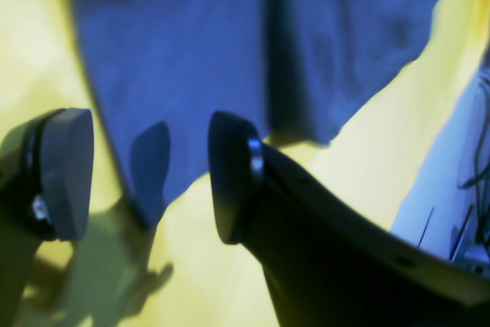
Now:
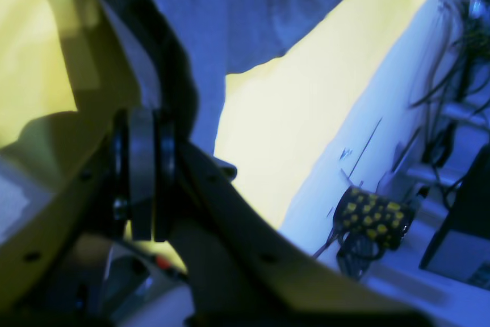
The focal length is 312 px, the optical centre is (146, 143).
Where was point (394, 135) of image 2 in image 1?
[449, 220]
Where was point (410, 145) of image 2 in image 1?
[465, 226]
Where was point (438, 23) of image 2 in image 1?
[479, 99]
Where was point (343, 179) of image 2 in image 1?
hidden
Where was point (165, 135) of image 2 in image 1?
moved
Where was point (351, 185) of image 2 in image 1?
hidden
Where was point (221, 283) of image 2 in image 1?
on the gripper
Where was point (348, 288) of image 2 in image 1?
on the gripper
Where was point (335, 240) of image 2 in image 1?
out of view
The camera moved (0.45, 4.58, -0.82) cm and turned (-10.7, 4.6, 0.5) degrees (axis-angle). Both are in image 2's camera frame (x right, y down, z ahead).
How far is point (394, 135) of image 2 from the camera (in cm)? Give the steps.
Match in image 1: (449, 220)
Lens distortion: too large to triangulate
Estimated depth ≈ 71.0 cm
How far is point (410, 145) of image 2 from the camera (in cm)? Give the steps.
Match in image 1: (465, 226)
Lens distortion: too large to triangulate
Estimated depth ≈ 84.6 cm
